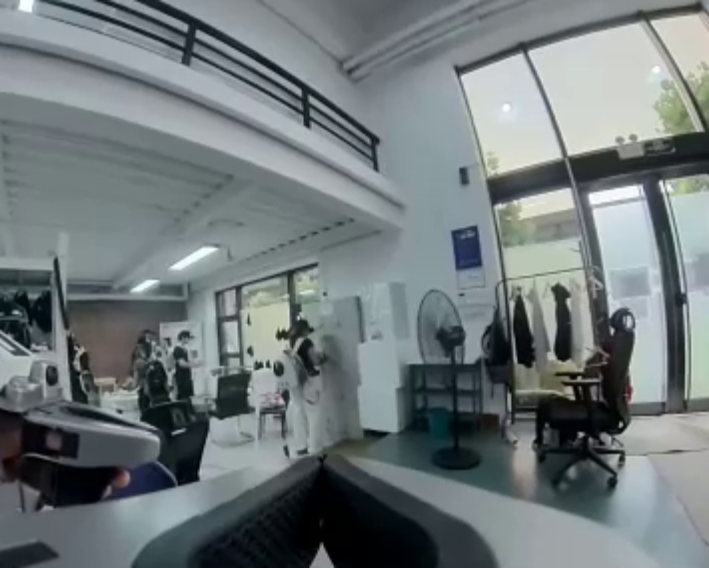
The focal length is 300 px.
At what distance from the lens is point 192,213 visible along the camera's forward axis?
9.319 feet

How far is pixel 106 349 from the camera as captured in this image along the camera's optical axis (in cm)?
395.4

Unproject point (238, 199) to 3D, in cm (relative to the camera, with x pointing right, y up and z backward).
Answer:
(-98.7, 74.9, -247.1)

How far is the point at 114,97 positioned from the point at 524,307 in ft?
11.00

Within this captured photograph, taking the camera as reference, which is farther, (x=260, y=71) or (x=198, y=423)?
(x=260, y=71)

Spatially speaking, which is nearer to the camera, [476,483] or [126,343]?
[476,483]

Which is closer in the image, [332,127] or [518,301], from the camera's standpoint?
[518,301]

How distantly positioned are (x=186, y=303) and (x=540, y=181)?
522.9 cm

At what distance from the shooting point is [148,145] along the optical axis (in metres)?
1.49

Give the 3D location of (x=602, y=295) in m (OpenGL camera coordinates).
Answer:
(2.278, -0.062, -2.423)

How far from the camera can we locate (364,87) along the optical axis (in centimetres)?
400.8

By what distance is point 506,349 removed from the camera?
2.77 meters

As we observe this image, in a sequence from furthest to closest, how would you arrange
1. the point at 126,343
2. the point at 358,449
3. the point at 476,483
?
the point at 126,343 → the point at 358,449 → the point at 476,483

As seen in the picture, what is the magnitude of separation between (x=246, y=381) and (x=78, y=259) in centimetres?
319.6

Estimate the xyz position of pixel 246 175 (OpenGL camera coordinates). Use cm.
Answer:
(-76.2, 79.7, -205.1)

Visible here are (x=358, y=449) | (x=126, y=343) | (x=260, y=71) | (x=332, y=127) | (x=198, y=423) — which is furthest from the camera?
(x=126, y=343)

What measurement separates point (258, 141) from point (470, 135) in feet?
8.03

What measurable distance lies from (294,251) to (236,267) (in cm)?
120.4

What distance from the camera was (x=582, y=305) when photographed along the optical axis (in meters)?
2.41

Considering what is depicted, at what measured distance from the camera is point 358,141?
351.8cm

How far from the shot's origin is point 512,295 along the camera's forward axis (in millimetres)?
2900

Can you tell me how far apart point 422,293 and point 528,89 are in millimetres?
2686

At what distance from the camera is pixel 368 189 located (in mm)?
3041
